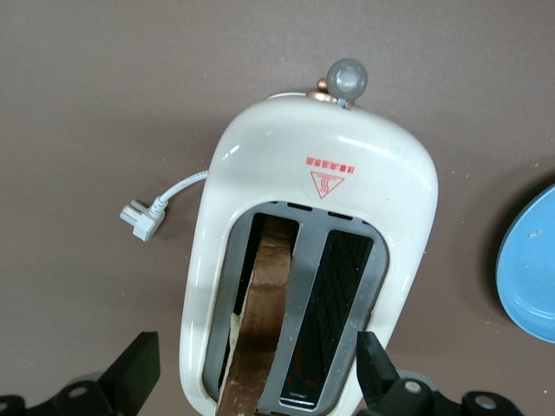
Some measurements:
Query: Distance from camera to point <89, 367> minus distance to point <490, 213>: what is it?
[A] 18 centimeters [B] 8 centimeters
Result: B
Query: Guess how far point <276, 276> is from the lens.
[A] 17 centimeters [B] 31 centimeters [C] 9 centimeters
Result: A
Query: Which one is closer up, point <375, 194> or point <220, 340>?
[A] point <220, 340> [B] point <375, 194>
Result: B
Query: Point <372, 246> closer than point <143, 270>?
[A] No [B] Yes
Result: B
Query: Q: distance between point <375, 194> and point <372, 246>?
[A] 3 centimeters [B] 5 centimeters
Result: A
Query: Measure the straight-line distance from point <220, 340> to point <143, 270>.
[A] 30 centimeters [B] 21 centimeters
Result: B
